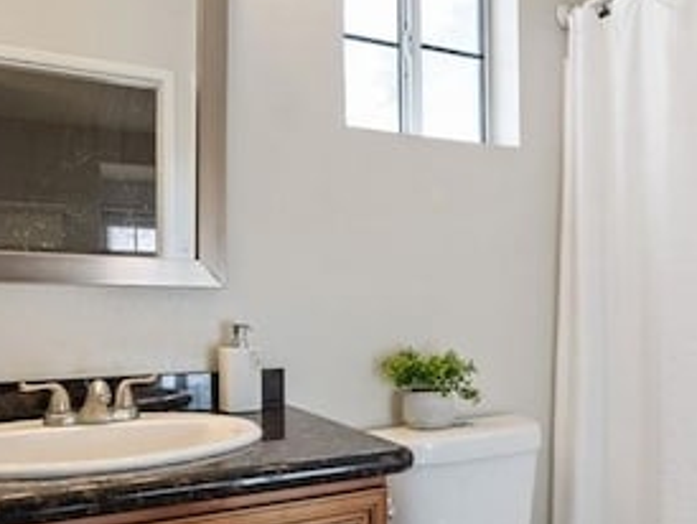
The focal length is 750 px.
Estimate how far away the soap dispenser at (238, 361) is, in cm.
151.8
